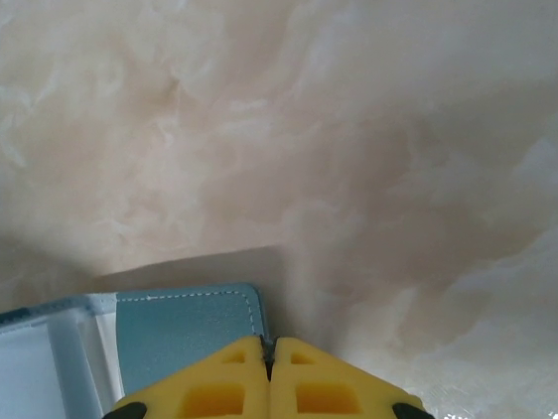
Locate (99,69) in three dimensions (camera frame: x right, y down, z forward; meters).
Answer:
(-0.070, -0.055, 0.151)

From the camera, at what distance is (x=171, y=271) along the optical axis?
5.64 inches

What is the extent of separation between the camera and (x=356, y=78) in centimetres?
11.6

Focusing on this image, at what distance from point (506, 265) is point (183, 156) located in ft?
0.348

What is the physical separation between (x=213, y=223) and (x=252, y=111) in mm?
40

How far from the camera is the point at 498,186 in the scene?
0.104m

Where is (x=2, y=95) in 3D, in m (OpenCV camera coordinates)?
(-0.126, -0.052, 0.173)

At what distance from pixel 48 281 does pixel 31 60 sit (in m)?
0.096

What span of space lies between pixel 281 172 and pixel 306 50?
38mm

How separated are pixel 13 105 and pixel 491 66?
0.615ft

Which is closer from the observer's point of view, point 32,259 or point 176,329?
point 176,329

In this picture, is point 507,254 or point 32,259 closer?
point 507,254

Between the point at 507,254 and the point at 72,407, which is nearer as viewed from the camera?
the point at 507,254

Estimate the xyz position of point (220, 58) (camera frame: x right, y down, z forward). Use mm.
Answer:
(-20, -51, 131)

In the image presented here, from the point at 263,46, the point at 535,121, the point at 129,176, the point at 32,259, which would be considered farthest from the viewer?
the point at 32,259

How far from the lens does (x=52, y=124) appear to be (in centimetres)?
16.2

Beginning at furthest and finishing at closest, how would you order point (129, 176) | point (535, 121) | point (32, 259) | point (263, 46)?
point (32, 259)
point (129, 176)
point (263, 46)
point (535, 121)

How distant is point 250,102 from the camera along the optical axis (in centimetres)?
12.8

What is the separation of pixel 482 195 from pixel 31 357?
0.623 ft

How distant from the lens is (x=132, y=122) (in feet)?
0.481

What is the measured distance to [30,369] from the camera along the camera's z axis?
0.555 feet

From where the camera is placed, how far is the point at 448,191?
108mm

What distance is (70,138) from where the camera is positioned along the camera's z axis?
15.9 centimetres
